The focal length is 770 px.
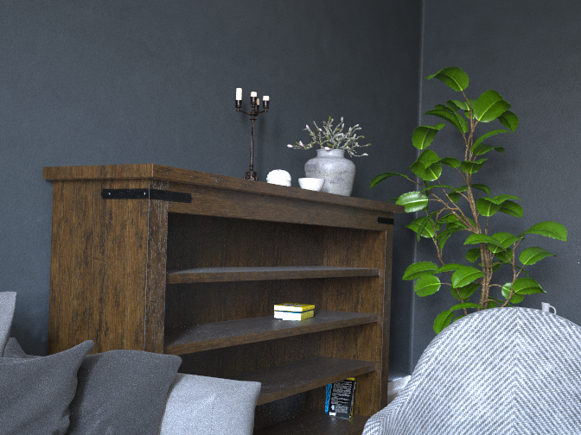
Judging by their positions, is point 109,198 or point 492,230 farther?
point 492,230

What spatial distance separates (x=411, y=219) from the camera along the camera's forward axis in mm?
5208

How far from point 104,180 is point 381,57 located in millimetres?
2763

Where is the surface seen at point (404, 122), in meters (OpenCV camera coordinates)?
(0.75, -0.62, 5.08)

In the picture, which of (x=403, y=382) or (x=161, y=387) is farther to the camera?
(x=403, y=382)

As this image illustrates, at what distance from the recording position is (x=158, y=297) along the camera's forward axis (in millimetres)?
2331

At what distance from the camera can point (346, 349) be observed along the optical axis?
3.94 meters

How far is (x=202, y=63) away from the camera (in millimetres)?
3209

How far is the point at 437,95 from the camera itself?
5.23 metres

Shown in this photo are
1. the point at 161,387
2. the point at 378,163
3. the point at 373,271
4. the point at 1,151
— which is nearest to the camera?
the point at 161,387

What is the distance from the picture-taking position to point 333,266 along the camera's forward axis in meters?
4.00

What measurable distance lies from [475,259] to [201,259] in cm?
174

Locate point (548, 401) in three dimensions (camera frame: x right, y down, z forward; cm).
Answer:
(61, 44, 177)

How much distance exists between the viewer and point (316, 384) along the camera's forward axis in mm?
3258

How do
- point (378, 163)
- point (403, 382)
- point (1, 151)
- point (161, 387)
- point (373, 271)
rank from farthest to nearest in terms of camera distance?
point (403, 382) > point (378, 163) > point (373, 271) > point (1, 151) > point (161, 387)

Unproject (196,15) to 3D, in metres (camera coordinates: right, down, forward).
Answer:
(-0.38, -0.82, 3.17)

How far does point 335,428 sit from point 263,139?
140 cm

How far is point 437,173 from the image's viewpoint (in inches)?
156

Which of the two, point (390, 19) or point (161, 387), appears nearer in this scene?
point (161, 387)

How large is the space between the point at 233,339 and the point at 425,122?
2981 millimetres

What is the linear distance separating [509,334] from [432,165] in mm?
2188

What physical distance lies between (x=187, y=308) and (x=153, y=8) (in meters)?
1.16

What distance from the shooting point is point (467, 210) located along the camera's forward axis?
200 inches
